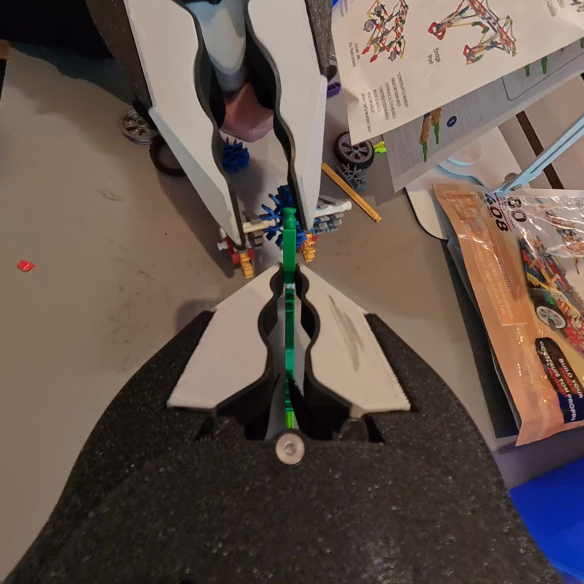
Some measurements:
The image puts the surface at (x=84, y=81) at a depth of 23.5 cm.
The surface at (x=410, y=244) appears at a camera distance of 24.8 cm.
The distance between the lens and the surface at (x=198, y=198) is 22.2 cm.
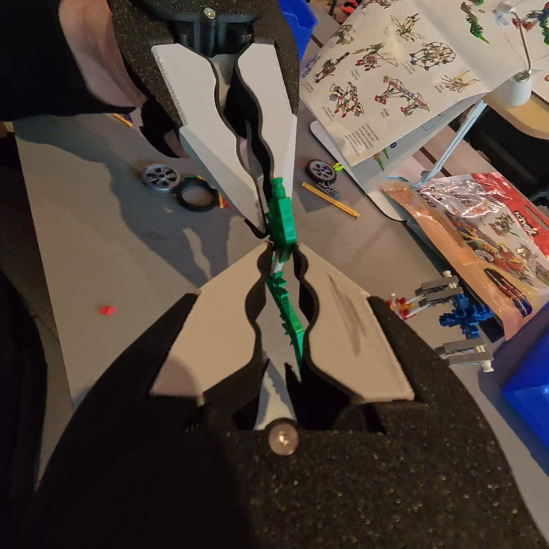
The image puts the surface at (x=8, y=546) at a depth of 20.7 cm.
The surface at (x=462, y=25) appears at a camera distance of 24.4 cm.
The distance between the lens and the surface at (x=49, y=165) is 26.6 cm.
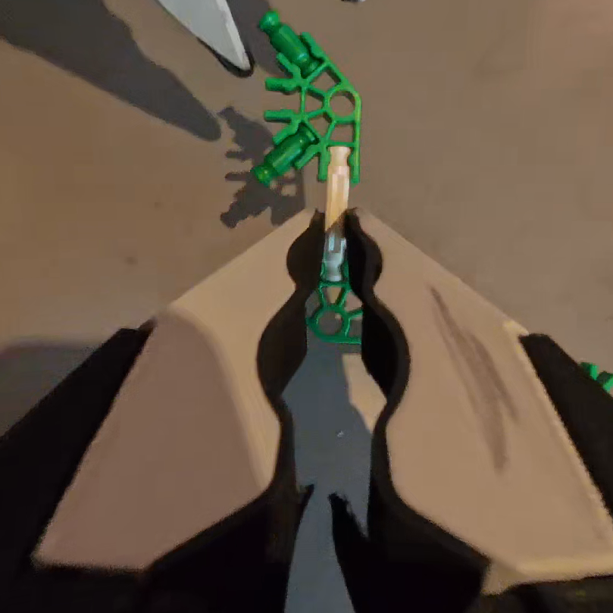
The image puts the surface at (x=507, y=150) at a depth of 20.7 cm.
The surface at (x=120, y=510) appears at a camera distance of 7.1 cm.
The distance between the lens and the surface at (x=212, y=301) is 10.4 cm.
